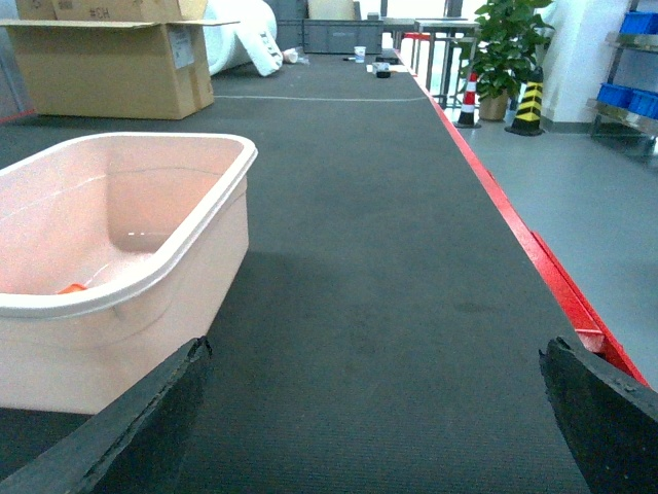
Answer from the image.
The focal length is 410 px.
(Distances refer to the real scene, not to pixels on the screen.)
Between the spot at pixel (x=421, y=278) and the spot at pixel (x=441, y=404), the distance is 0.190 metres.
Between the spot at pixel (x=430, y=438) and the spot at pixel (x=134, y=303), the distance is 0.240 metres.
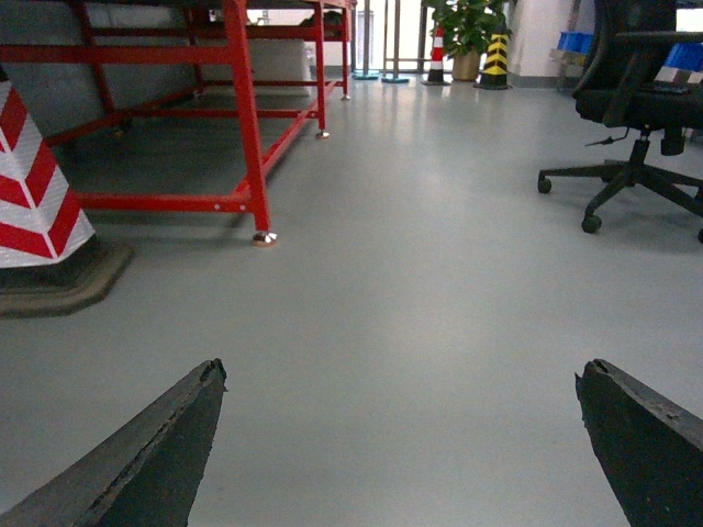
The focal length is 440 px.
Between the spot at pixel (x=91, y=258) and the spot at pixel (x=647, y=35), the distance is 1.666 metres.
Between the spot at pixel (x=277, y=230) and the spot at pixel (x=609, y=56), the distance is 1.236 metres.
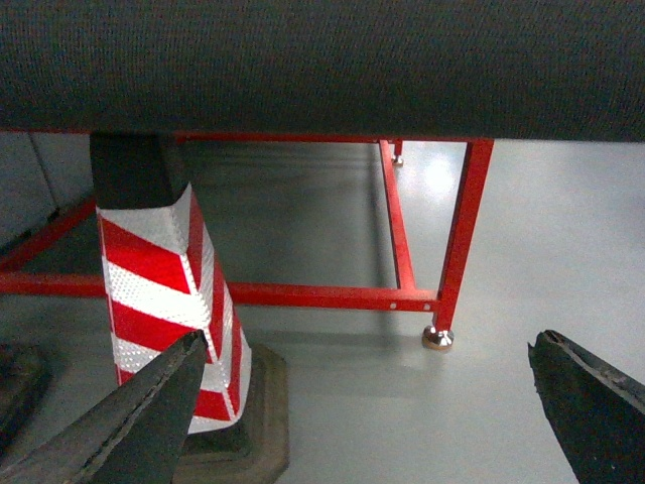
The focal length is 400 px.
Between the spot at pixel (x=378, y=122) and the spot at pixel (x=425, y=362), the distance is 0.882 metres.
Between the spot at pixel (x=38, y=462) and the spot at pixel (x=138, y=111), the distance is 0.148 metres.
